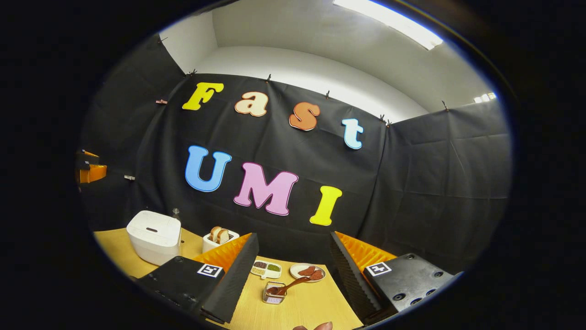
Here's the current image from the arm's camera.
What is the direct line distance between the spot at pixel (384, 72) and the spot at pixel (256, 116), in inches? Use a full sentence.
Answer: The actual distance between the spot at pixel (384, 72) and the spot at pixel (256, 116) is close to 95.5 in.
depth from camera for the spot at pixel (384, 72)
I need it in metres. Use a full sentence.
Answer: Along the camera's viewing axis, the spot at pixel (384, 72) is 1.615 m out.
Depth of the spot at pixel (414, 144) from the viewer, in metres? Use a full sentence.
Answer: The spot at pixel (414, 144) is at a depth of 0.852 m.
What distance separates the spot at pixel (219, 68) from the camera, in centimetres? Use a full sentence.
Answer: In this image, the depth of the spot at pixel (219, 68) is roughly 87.1 cm.
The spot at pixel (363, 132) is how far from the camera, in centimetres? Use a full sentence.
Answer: The distance from the camera to the spot at pixel (363, 132) is 118.7 cm.
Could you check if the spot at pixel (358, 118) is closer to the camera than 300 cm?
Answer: Yes.
